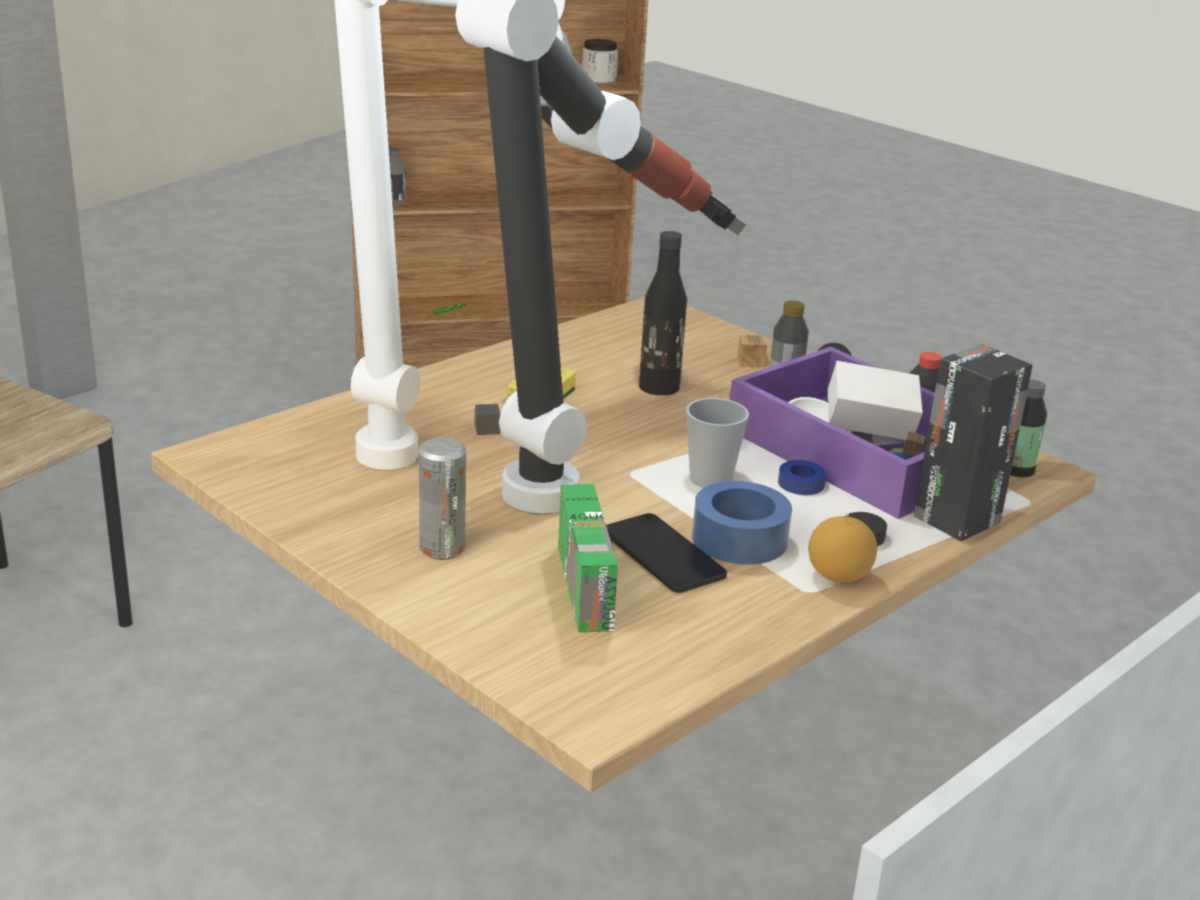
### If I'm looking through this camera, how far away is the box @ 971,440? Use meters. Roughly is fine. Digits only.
1.7

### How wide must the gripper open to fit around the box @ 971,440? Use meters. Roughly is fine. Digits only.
0.1

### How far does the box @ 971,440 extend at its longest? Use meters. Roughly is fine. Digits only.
0.2

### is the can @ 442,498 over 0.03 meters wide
yes

